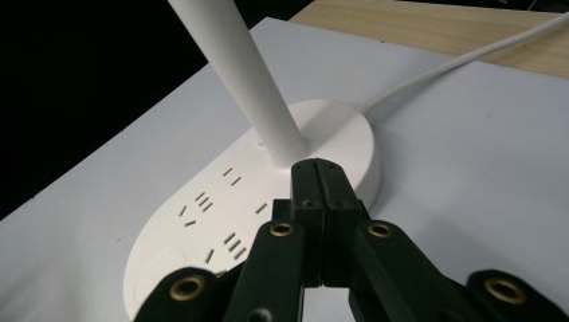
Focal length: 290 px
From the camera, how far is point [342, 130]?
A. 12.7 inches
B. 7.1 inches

B.

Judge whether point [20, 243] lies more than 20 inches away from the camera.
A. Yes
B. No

B.

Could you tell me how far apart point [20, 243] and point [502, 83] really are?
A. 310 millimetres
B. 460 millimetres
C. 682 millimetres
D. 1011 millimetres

B.

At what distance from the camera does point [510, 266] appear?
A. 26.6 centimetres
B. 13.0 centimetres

B.

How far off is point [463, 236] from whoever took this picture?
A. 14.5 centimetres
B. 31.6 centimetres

A.

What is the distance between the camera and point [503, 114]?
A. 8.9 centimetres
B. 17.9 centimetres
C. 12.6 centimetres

B.

